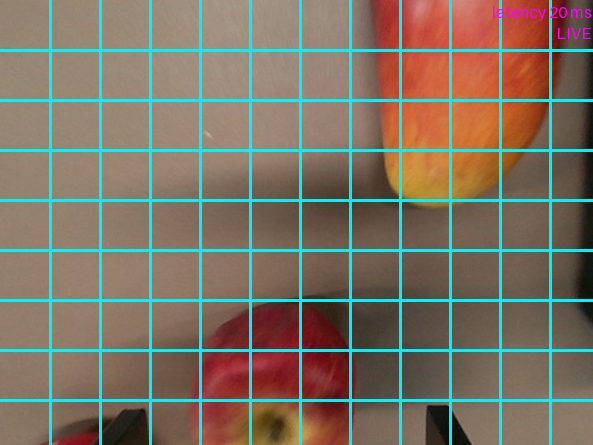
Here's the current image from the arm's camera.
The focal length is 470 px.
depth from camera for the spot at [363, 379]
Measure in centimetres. Roughly 23.3 cm from the viewpoint.
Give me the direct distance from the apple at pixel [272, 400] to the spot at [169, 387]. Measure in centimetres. approx 9.1 cm
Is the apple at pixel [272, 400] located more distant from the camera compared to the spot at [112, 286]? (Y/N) N
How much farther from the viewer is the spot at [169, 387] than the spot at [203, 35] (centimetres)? Around 4.5 cm deeper.
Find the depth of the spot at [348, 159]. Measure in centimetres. Somewhere near 20.4 cm.
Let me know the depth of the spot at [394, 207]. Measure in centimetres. About 20.8 cm.
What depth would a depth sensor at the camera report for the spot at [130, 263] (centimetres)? Approximately 22.2 cm.
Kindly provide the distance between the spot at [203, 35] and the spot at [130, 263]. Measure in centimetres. Best guess: 10.6 cm.
